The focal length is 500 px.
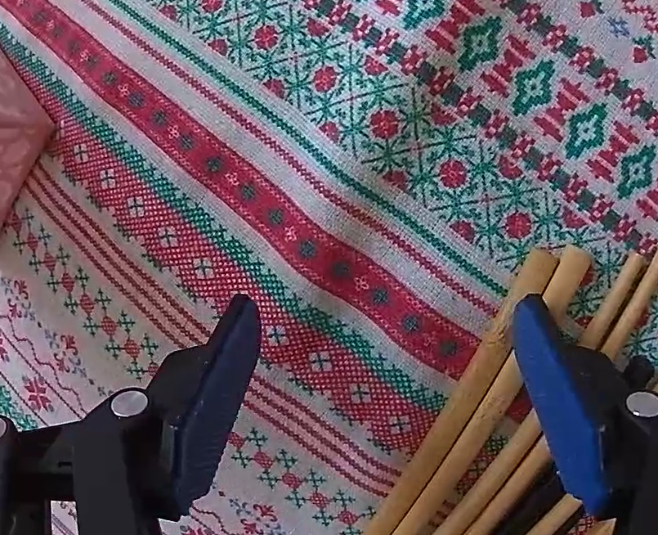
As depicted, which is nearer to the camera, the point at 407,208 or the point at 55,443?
the point at 55,443

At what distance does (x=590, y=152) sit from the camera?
11.3 cm

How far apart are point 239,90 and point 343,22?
0.03m

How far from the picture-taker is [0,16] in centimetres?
15.0

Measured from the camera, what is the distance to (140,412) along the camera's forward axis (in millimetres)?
80

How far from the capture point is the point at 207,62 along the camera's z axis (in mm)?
132

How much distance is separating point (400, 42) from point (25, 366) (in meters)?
0.18

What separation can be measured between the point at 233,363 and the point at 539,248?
7.9 cm

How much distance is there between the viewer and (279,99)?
129 millimetres

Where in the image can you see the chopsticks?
[552,474]

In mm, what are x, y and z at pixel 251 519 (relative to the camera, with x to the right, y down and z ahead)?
(-29, 90, 162)

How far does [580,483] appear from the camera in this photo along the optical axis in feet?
0.23

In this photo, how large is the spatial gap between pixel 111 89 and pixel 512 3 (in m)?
0.12

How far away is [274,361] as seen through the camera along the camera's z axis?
0.474 ft

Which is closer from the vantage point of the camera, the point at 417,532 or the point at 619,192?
the point at 619,192

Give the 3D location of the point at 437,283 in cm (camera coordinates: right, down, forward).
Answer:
(2.8, 0.4, 12.9)

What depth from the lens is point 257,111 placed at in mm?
131
